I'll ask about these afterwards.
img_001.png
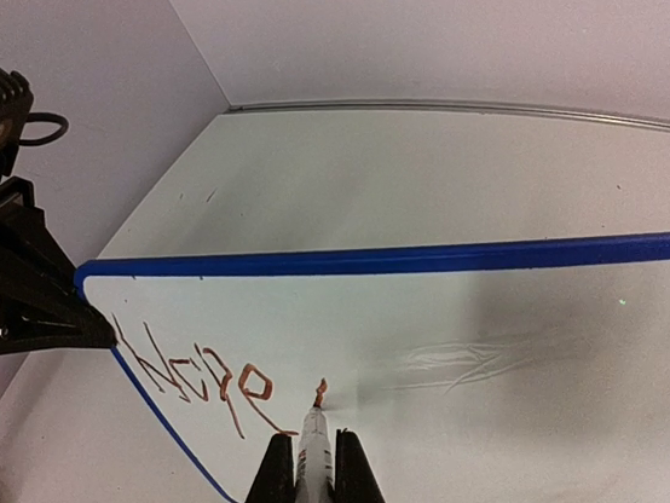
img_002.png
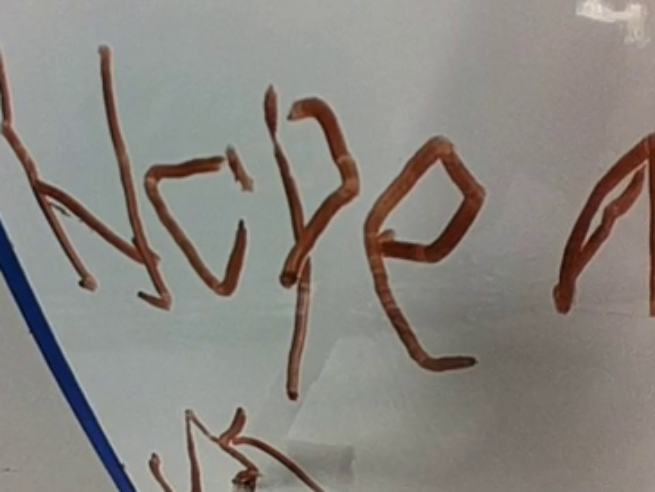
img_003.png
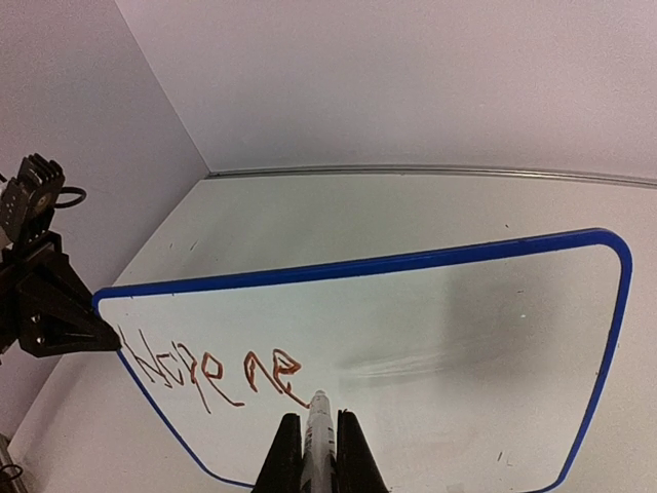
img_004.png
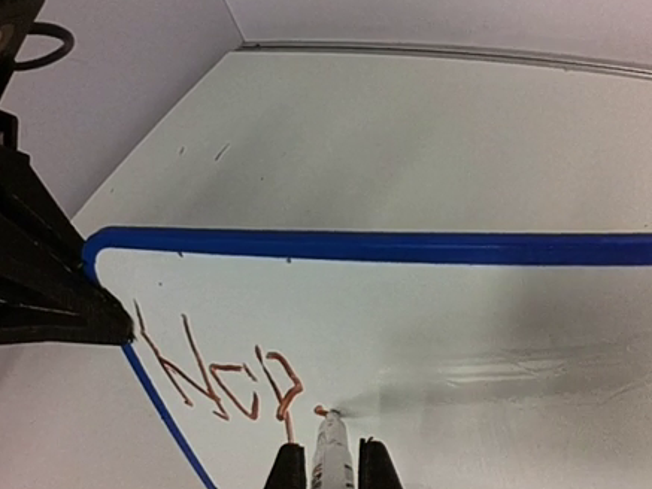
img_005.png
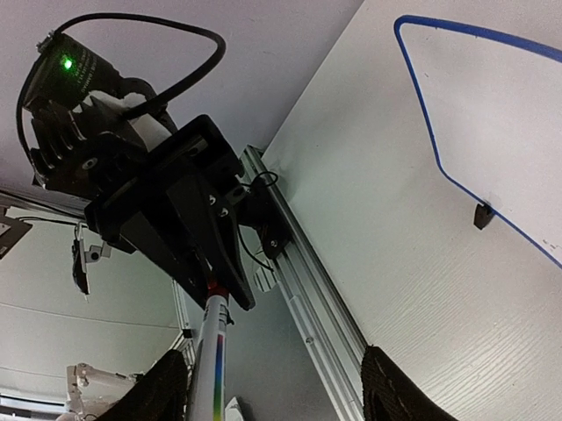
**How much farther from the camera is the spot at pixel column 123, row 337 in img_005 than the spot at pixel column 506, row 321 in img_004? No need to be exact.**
1603 mm

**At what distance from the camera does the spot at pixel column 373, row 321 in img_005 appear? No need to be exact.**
391 mm

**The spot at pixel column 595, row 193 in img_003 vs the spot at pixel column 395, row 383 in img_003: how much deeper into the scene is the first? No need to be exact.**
213 mm

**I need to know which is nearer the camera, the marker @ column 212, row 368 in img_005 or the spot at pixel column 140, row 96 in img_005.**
the marker @ column 212, row 368 in img_005

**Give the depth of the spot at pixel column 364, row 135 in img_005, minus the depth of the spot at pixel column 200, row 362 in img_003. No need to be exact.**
287 mm

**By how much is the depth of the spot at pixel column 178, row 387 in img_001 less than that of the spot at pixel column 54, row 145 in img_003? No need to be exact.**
310 mm

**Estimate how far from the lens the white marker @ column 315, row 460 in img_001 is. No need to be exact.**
82 mm

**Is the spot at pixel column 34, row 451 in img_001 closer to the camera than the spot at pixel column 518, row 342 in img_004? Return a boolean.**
false

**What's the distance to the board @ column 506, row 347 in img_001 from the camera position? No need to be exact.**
112 mm

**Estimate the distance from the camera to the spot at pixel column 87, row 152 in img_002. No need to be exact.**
94 mm

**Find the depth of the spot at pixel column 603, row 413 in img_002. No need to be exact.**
108 mm

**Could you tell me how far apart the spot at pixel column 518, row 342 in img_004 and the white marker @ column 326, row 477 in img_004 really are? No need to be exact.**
54 mm

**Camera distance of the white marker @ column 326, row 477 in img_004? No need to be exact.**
84 mm

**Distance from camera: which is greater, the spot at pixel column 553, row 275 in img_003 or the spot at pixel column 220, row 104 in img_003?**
the spot at pixel column 220, row 104 in img_003

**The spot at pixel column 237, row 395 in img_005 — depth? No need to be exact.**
599 mm

